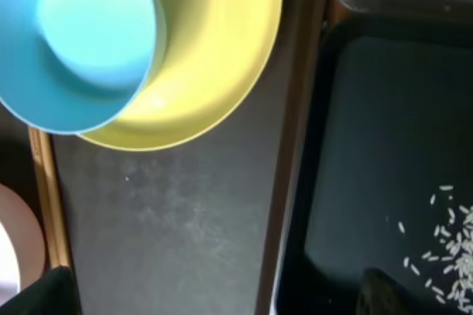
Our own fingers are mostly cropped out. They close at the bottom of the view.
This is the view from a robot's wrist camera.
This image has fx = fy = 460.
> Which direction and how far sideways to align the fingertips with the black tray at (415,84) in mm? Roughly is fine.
114 millimeters to the right
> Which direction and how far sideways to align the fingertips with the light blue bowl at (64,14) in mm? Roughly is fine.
101 millimeters to the left
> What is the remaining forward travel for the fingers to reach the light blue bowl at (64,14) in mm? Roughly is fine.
241 millimeters
